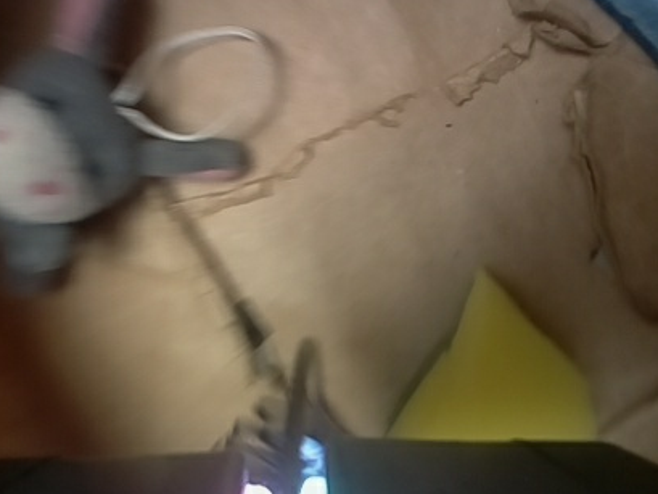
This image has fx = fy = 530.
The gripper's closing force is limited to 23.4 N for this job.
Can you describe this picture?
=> A blurry view shows a grey plush toy with pink details, a white loop, a dark cord-like item and a yellow pointed object on a torn brown cardboard-like surface.
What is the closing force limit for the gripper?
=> The gripper's closing force limit is 23.4 N.
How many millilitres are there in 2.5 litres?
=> There are 2,500 millilitres in 2.5 litres.
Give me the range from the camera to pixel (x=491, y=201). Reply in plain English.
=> 143 mm from the camera.
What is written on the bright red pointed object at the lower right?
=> The pointed object at the lower right is yellow, not red, and no writing can be seen on it.
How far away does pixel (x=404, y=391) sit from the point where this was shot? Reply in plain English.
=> 155 mm.
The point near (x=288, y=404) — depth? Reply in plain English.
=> Close to 158 mm.
